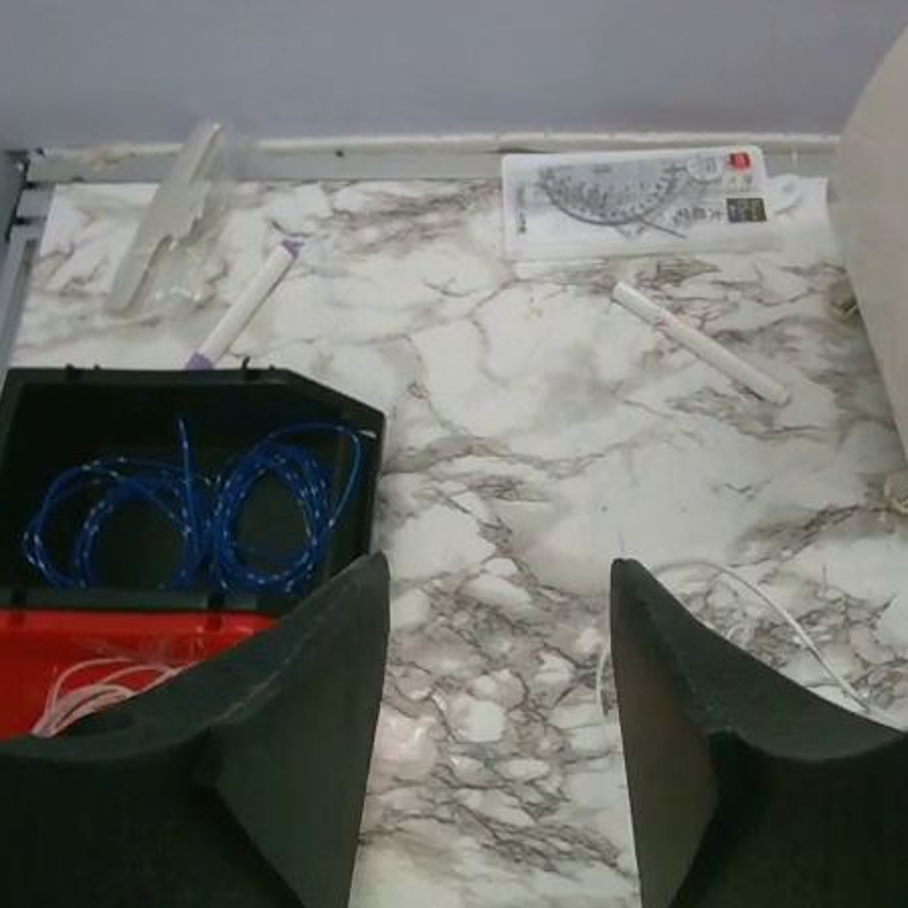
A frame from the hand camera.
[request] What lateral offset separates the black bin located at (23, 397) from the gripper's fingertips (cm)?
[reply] left 24.6
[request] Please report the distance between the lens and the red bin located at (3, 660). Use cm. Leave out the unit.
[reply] 36.8
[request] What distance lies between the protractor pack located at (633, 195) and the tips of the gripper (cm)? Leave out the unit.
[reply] 42.7
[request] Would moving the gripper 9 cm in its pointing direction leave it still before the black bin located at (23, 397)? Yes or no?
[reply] Yes.
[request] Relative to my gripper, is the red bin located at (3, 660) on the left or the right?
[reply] left
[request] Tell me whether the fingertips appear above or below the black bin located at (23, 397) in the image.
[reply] Below.
